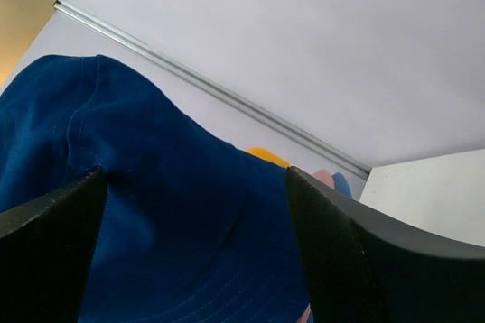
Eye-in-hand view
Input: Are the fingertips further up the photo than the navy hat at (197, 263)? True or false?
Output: True
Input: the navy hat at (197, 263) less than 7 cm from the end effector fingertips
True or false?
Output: True
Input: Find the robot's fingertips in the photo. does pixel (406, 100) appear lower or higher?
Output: Higher
